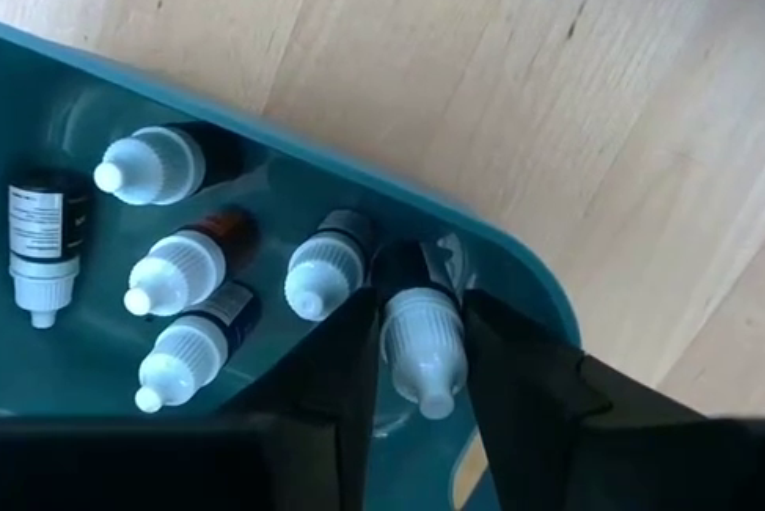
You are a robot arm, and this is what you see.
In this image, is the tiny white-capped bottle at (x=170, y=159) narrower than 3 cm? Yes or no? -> yes
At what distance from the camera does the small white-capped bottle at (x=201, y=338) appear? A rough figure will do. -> approximately 13 cm
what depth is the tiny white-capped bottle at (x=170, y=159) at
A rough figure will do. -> approximately 11 cm
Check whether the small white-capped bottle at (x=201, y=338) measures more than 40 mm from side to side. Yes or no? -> no
